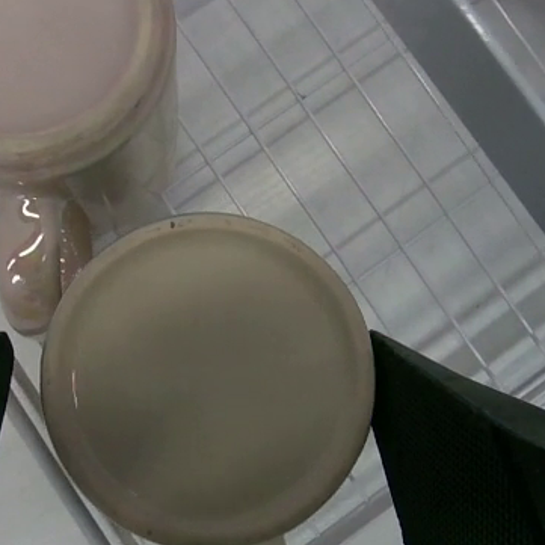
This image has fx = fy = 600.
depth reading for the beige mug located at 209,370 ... 12.7 cm
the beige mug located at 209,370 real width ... 7.1 cm
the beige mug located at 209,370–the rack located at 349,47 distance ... 25.5 cm
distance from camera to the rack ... 32.2 cm
